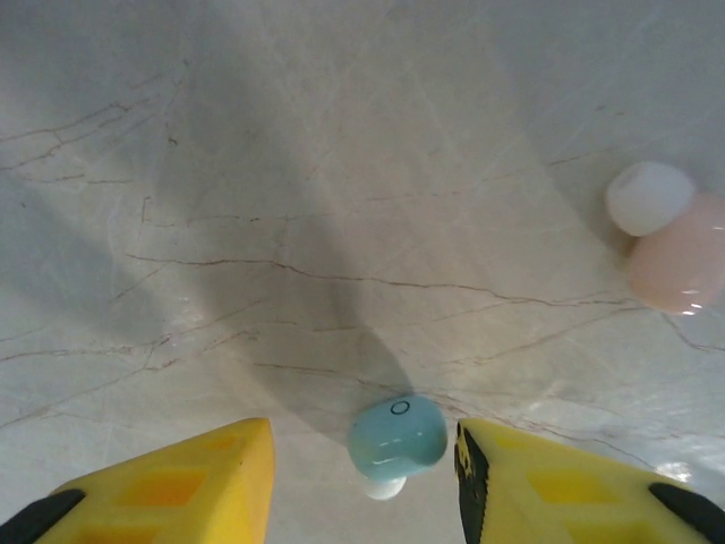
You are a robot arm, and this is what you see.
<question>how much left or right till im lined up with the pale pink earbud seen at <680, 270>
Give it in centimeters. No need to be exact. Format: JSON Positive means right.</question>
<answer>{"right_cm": 5}</answer>
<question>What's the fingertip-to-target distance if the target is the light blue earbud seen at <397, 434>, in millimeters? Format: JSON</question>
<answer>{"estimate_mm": 7}</answer>
